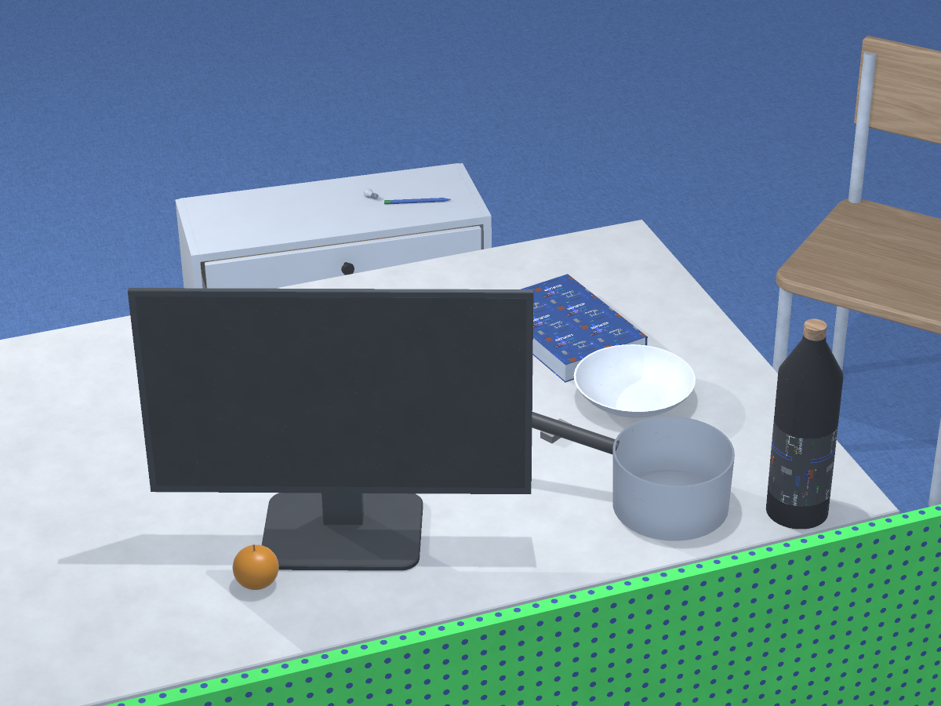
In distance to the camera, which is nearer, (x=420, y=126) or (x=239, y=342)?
(x=239, y=342)

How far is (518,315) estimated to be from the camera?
8.702 feet

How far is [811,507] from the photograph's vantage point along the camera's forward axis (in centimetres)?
283.8

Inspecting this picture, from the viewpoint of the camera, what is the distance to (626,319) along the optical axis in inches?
130.91

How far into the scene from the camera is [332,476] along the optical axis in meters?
2.800

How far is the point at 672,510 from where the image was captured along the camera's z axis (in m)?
2.807

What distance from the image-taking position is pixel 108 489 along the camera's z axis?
294.7 centimetres

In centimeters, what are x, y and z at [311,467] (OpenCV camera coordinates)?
(-21.8, 15.7, 279.3)

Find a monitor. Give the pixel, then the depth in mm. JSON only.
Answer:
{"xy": [336, 407], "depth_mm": 2737}

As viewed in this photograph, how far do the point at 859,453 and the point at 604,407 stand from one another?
1641 mm

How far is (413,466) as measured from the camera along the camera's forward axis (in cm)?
278.8

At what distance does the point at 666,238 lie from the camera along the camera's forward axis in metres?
5.351

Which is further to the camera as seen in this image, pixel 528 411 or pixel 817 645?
pixel 528 411

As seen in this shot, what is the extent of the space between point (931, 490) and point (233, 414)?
2079mm

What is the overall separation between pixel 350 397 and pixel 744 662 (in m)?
0.641

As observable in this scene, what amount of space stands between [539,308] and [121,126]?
9.584 feet

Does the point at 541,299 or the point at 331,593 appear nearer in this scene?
the point at 331,593

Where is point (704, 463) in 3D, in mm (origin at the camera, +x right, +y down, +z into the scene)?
(338, 159, 2941)

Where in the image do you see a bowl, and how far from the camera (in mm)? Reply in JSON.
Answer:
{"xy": [634, 380], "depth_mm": 3169}
